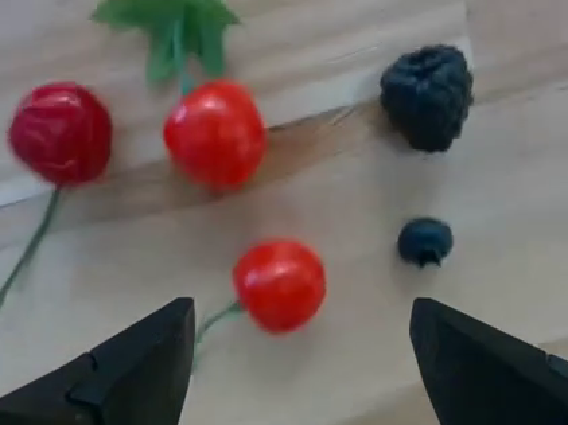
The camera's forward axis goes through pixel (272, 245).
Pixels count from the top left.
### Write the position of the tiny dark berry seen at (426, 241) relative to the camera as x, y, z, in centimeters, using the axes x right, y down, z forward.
(4.4, -0.1, 12.4)

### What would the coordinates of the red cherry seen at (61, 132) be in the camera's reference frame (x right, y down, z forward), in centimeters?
(-5.0, -2.6, 10.2)

